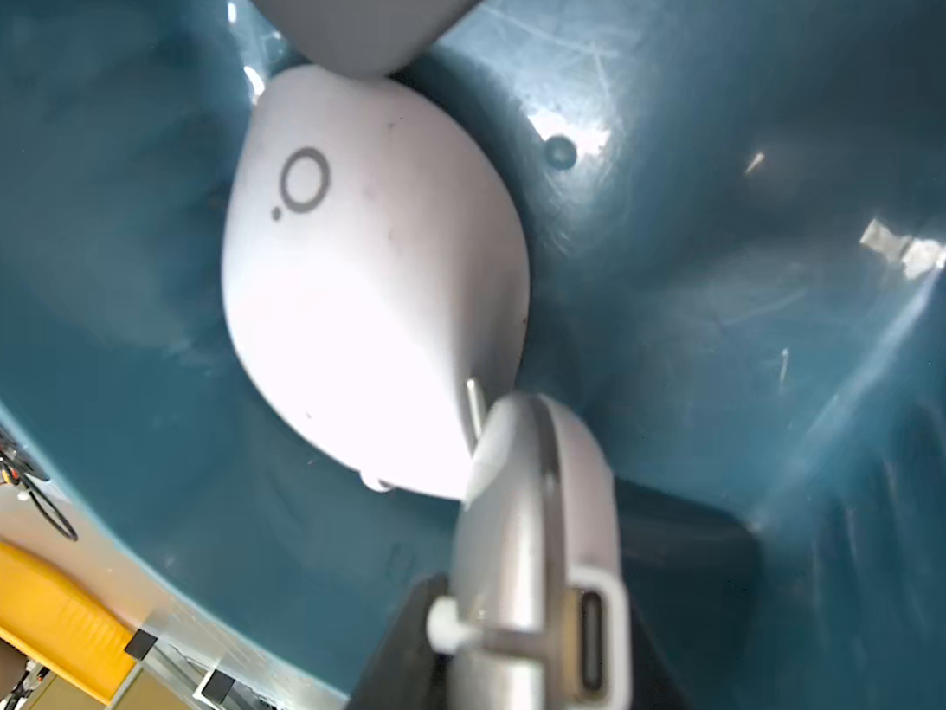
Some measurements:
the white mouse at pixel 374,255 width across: 6 centimeters
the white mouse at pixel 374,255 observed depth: 10 centimeters
